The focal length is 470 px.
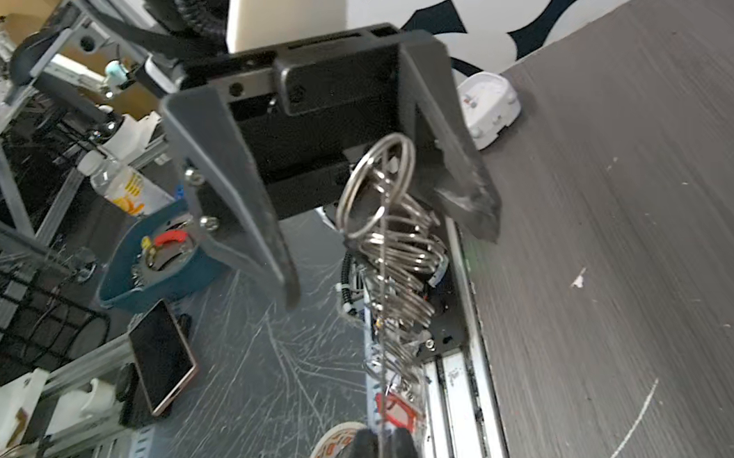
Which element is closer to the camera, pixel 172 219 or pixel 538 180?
pixel 538 180

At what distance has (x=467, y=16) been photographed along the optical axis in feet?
2.112

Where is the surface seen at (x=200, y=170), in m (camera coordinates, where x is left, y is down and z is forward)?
(0.058, -0.020, 0.163)

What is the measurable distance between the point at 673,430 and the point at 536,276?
0.156 meters

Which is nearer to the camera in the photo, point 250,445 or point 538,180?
point 538,180

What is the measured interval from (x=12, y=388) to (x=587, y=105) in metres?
0.965

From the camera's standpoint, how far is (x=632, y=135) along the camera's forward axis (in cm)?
46.7

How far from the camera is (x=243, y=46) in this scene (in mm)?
192

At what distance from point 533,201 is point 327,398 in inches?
11.63

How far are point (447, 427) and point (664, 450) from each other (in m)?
0.169

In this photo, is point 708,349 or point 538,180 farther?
point 538,180

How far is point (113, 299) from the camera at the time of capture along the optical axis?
0.760 meters

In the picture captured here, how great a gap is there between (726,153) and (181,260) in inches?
29.11

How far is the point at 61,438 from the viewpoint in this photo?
72.6 cm

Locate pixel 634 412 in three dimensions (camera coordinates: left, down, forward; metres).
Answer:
(-0.200, 0.127, 0.357)

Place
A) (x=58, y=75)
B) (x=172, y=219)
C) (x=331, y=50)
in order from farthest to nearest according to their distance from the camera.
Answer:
(x=58, y=75) > (x=172, y=219) > (x=331, y=50)

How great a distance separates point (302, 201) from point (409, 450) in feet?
0.467

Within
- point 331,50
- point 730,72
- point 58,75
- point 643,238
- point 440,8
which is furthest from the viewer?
point 58,75

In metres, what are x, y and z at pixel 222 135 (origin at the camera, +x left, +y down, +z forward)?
(0.050, -0.031, 0.161)

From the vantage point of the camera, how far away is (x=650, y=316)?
1.249ft

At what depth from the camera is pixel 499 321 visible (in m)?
0.453

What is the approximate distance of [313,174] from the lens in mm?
212

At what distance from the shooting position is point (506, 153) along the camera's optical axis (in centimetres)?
55.2
